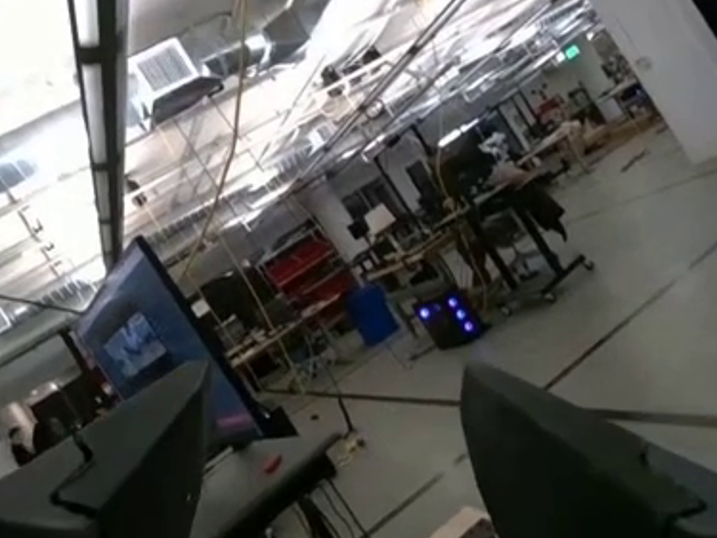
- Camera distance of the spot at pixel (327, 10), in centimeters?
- Around 428.3 cm.
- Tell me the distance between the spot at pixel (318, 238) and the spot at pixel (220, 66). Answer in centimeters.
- Around 197.8 cm.
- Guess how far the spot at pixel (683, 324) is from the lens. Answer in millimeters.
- Around 3421 mm.
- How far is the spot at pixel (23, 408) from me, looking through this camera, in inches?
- Around 175.2 in.
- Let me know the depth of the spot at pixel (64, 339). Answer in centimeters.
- Around 466.5 cm.
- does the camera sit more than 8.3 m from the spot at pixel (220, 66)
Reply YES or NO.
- NO.
